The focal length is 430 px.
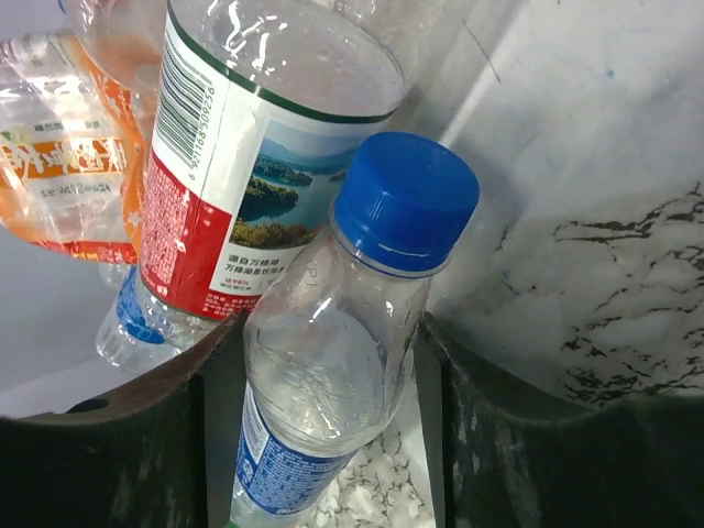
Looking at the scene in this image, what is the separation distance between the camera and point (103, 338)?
35.0 cm

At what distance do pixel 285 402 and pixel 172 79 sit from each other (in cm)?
9.0

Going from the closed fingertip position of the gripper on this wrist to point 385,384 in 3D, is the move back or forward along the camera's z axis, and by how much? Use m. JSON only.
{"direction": "back", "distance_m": 0.033}

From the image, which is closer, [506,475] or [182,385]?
[506,475]

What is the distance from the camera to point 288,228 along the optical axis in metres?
0.131

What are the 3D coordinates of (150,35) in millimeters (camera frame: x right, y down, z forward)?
(-73, -82, 151)

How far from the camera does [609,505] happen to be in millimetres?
39

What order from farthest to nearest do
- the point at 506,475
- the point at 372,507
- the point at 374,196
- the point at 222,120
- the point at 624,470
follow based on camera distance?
the point at 372,507 → the point at 222,120 → the point at 374,196 → the point at 506,475 → the point at 624,470

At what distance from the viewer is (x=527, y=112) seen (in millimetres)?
103

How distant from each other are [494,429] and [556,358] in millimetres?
64

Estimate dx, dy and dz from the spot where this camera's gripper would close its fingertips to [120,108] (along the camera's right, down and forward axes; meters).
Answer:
(-0.101, -0.092, 0.045)

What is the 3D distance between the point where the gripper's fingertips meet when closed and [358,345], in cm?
4.3

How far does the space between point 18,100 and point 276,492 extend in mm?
226

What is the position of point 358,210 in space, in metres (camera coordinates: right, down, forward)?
(0.001, -0.011, 0.088)

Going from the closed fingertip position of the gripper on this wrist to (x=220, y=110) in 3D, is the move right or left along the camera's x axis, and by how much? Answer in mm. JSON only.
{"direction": "left", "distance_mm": 28}

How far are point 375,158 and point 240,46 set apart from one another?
44mm

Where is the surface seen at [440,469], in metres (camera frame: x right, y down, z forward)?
(0.020, 0.048, 0.102)

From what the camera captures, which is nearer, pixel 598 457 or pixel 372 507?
pixel 598 457

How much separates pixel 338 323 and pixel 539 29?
0.268 ft

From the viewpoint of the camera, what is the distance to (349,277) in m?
0.099

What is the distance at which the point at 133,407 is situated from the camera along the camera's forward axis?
0.074 meters

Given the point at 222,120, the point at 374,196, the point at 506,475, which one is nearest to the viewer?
the point at 506,475

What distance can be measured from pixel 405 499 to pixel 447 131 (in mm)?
164

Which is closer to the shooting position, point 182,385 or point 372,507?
point 182,385

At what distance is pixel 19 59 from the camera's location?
20.6 centimetres

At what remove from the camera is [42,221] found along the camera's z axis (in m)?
0.252

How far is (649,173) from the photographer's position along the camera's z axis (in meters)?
0.086
